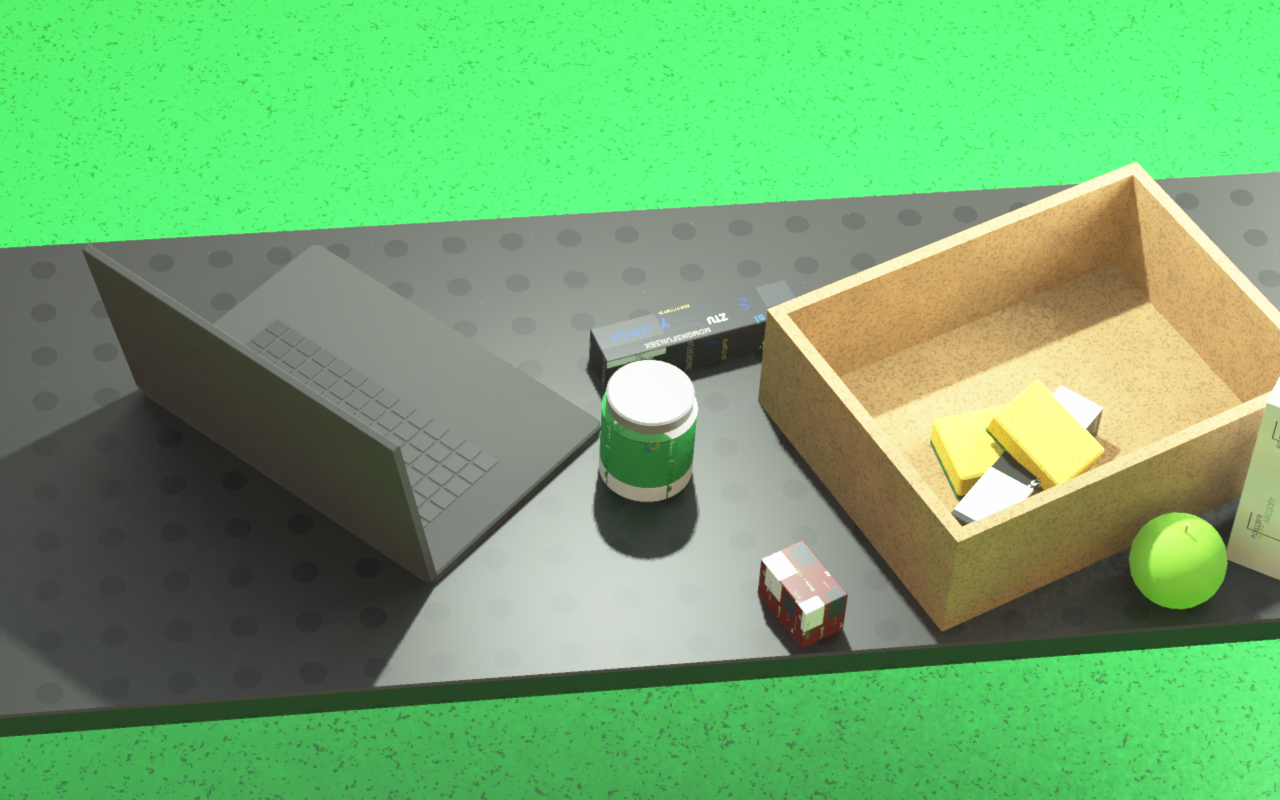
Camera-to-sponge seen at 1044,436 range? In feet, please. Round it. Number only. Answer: 10
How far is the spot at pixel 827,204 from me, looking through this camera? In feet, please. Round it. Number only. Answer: 11
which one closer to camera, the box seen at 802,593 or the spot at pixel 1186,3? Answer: box seen at 802,593
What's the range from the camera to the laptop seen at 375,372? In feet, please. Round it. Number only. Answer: 10
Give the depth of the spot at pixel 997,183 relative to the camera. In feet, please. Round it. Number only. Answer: 14
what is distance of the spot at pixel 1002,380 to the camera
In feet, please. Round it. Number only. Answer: 10
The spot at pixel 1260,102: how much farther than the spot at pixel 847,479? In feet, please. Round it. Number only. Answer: 4
